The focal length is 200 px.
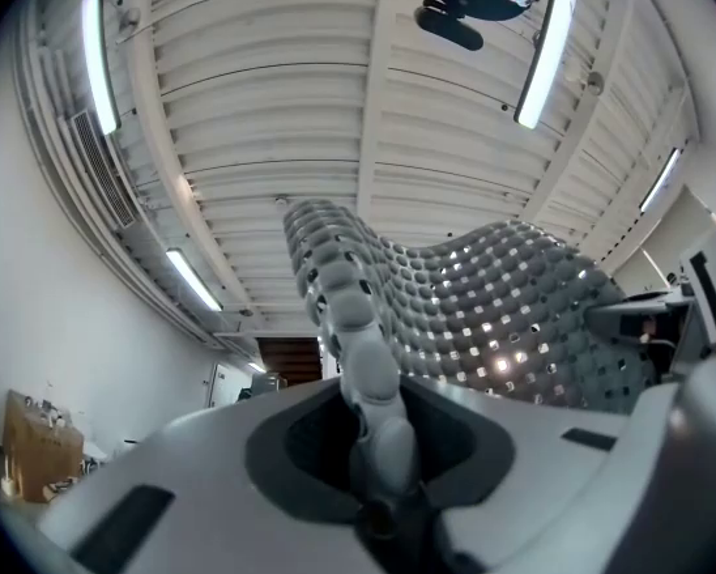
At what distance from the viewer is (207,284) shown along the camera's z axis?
249.9 centimetres

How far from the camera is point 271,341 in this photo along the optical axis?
3.93 meters

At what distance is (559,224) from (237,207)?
391.8 cm

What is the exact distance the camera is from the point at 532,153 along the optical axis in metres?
1.20

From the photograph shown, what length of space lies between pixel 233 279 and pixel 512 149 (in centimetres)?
339.0

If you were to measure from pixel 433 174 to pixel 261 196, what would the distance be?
1.53m

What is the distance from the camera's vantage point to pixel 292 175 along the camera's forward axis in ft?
4.86

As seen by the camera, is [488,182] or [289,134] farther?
[488,182]

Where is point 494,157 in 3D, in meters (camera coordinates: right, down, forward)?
(1.187, -1.158, 1.299)

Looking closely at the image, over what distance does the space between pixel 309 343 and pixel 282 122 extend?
3.74 m

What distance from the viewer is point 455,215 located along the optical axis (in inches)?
71.72

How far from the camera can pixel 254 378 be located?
3.16 meters

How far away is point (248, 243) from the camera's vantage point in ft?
6.70

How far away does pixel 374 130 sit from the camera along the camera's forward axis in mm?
1119

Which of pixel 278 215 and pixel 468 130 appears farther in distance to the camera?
pixel 278 215

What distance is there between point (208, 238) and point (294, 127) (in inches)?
57.35

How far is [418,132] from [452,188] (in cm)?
62.8

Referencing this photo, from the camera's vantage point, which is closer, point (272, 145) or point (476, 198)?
point (272, 145)

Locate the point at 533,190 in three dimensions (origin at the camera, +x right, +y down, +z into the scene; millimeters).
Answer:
(1874, -1050, 1500)

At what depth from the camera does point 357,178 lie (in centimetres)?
152.7

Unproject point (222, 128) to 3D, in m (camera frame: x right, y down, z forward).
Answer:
(-1.056, -1.168, 1.098)
